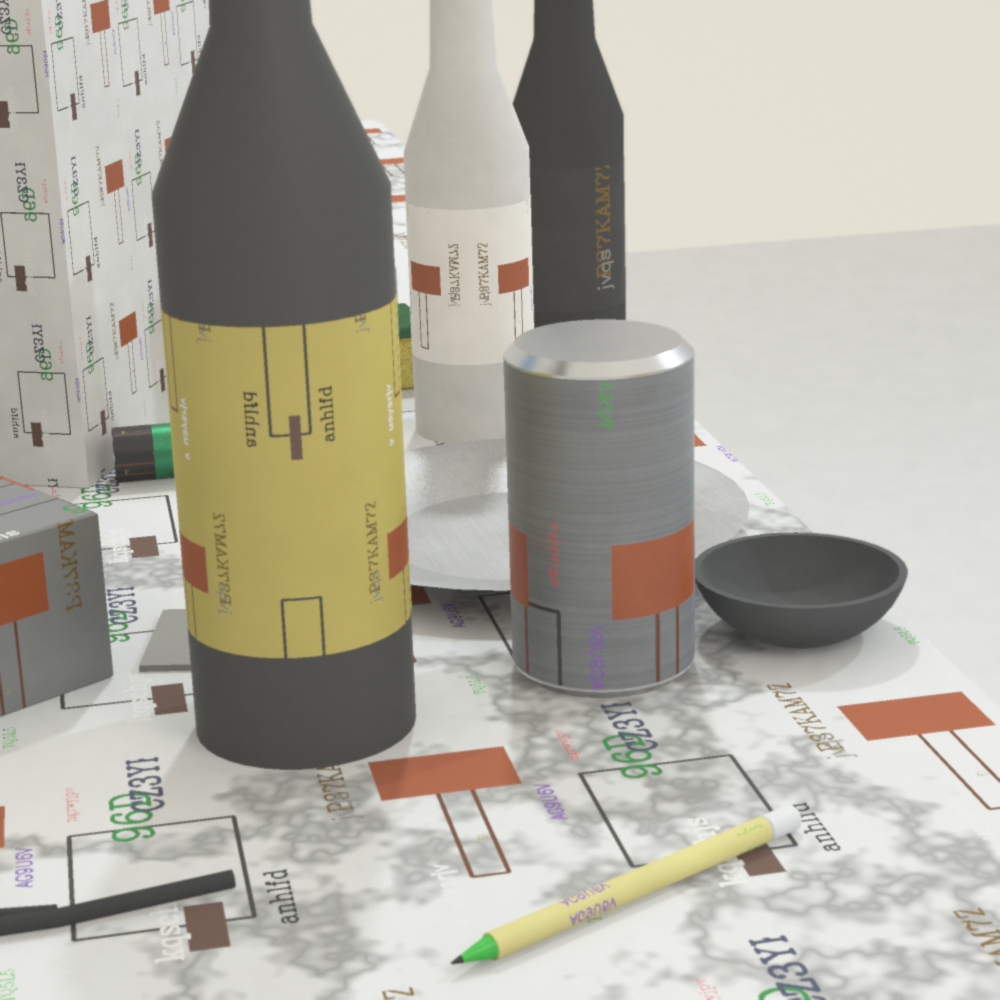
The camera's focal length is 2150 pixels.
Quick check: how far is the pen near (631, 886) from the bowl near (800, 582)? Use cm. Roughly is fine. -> 24 cm
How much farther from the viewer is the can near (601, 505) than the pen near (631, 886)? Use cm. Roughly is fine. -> 11 cm
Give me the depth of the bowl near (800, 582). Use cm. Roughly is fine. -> 83 cm
